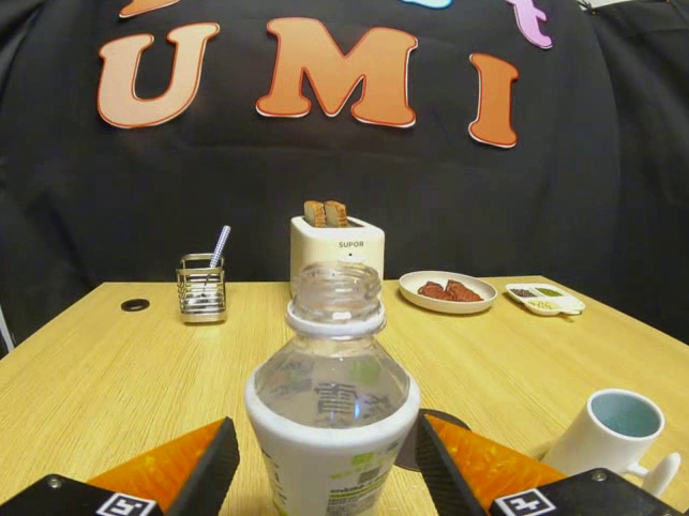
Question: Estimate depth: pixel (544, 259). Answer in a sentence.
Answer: In this image, the depth of pixel (544, 259) is roughly 91.8 centimetres.

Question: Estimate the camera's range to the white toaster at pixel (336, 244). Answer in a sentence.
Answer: The white toaster at pixel (336, 244) has a depth from the camera of 45.3 centimetres.

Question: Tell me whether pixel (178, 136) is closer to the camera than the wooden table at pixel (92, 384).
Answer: no

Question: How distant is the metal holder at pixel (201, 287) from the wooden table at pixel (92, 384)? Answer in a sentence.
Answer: The distance from the wooden table at pixel (92, 384) to the metal holder at pixel (201, 287) is 24.1 centimetres.

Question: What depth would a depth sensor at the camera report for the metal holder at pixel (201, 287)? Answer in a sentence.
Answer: The depth of the metal holder at pixel (201, 287) is 49.8 centimetres.

